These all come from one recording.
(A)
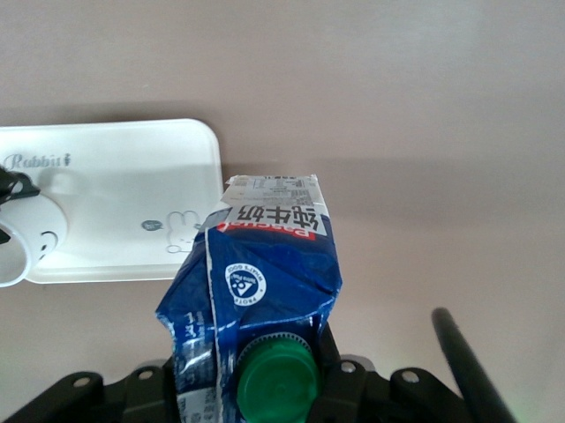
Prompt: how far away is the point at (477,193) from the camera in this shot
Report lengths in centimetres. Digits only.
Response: 45

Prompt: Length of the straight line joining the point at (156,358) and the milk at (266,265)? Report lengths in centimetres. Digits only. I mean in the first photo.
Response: 51

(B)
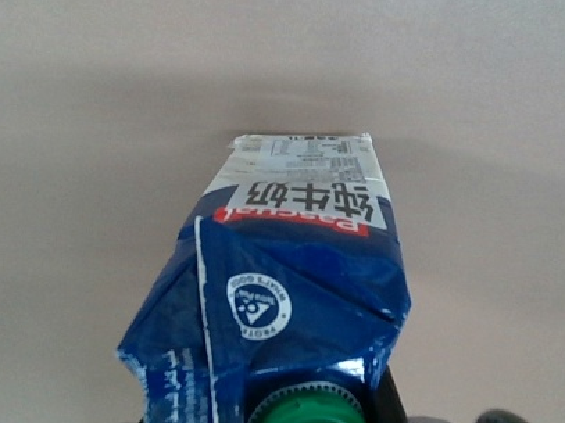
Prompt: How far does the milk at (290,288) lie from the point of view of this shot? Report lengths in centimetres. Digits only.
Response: 14

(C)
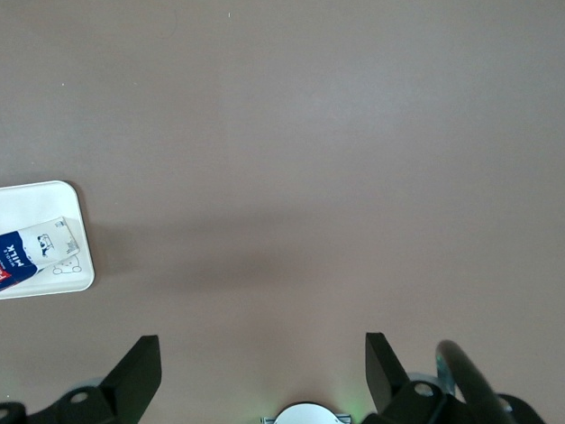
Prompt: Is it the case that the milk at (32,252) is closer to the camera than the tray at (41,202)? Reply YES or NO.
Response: YES

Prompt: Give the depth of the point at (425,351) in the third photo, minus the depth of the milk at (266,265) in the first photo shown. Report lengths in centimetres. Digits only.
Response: 54

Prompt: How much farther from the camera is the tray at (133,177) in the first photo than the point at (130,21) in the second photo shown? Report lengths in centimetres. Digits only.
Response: 11

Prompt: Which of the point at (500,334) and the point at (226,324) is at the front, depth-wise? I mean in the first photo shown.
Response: point at (226,324)

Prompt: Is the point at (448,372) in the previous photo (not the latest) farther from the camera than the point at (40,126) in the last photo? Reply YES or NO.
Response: NO

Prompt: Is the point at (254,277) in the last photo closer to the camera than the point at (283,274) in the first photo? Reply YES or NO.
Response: NO

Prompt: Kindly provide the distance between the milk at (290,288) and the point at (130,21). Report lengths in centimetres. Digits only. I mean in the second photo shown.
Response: 25

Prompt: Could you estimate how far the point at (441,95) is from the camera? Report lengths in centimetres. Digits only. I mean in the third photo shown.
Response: 59

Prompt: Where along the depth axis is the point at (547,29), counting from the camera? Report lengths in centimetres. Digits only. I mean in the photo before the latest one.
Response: 29

